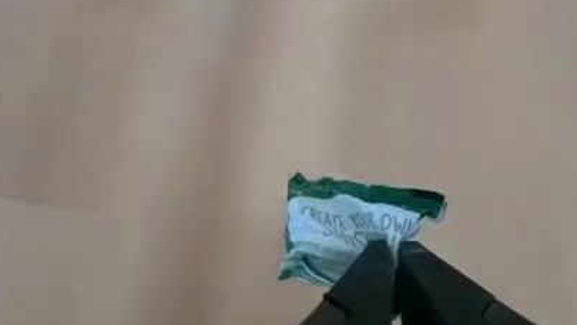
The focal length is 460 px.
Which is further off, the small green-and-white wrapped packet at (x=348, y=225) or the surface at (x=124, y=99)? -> Farther: the surface at (x=124, y=99)
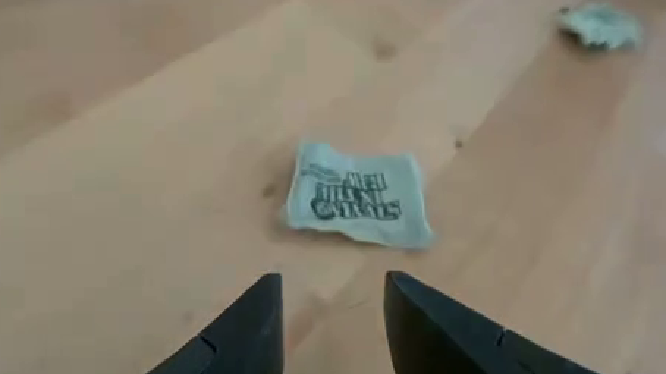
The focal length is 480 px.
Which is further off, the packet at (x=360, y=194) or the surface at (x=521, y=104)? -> Farther: the surface at (x=521, y=104)
